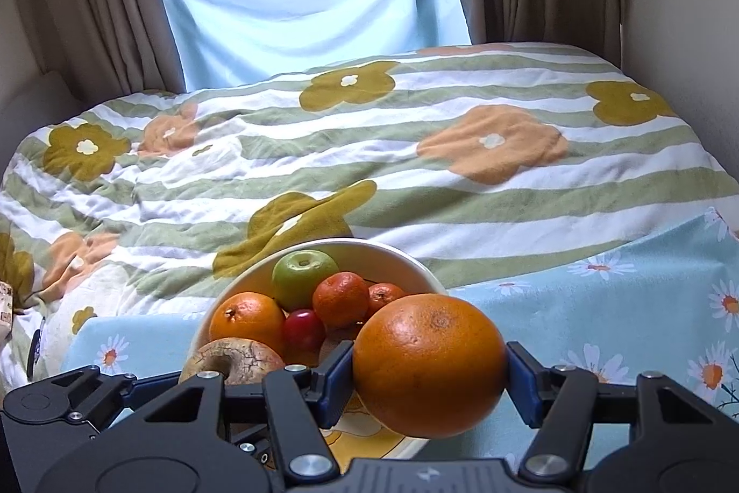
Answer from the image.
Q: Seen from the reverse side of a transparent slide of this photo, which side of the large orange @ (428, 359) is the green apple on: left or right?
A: right
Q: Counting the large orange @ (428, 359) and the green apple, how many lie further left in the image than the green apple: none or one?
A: none
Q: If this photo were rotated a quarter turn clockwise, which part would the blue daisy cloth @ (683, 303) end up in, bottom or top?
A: bottom
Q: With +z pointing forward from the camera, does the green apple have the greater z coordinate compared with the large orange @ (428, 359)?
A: yes
